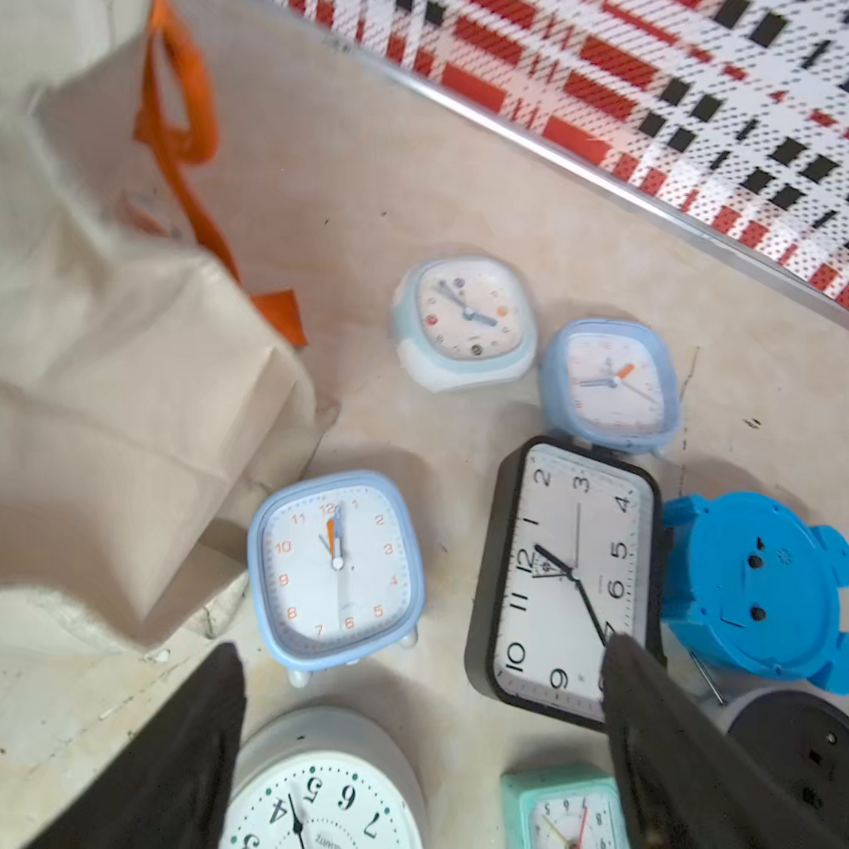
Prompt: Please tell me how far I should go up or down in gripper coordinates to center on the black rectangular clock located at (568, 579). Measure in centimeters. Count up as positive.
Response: -14.5

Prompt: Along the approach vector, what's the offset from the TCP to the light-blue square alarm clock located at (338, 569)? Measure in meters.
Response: 0.147

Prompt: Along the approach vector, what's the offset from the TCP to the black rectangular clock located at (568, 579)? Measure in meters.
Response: 0.166

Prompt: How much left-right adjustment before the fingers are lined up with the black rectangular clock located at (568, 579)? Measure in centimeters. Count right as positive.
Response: 9.1

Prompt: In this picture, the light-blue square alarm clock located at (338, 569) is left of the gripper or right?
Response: left

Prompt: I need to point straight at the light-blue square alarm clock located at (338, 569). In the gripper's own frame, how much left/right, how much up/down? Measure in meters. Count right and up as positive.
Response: [-0.044, -0.120]

